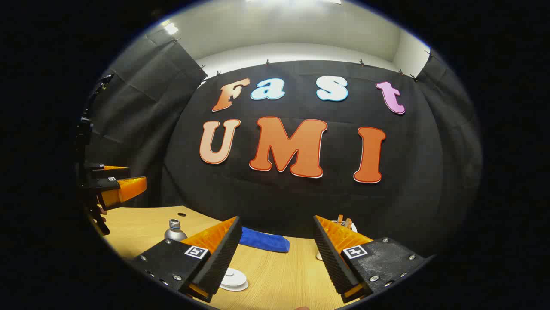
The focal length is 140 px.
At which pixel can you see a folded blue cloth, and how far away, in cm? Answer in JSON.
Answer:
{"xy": [263, 241], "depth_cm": 51.9}

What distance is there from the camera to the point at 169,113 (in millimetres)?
872

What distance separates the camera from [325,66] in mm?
779

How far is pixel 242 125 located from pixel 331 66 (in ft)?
2.777

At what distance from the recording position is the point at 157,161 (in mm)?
811

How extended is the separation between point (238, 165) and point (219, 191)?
0.702ft

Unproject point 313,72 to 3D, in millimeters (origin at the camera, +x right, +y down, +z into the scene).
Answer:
(263, -696, 790)

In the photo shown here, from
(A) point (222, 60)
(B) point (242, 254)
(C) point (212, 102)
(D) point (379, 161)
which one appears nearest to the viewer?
(B) point (242, 254)

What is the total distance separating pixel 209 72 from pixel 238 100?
1119 millimetres

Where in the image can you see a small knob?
(229, 273)

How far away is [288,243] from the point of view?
1.735 feet

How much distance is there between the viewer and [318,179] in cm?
60.4

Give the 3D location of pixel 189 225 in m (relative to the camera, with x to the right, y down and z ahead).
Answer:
(-0.449, 0.395, 0.525)

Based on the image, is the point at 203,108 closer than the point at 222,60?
Yes

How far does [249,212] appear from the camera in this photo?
0.671 meters

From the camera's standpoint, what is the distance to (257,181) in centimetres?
68.9

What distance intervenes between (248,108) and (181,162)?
67.1 cm

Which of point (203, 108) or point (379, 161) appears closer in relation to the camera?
point (379, 161)

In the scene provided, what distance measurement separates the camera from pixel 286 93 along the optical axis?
2.580ft
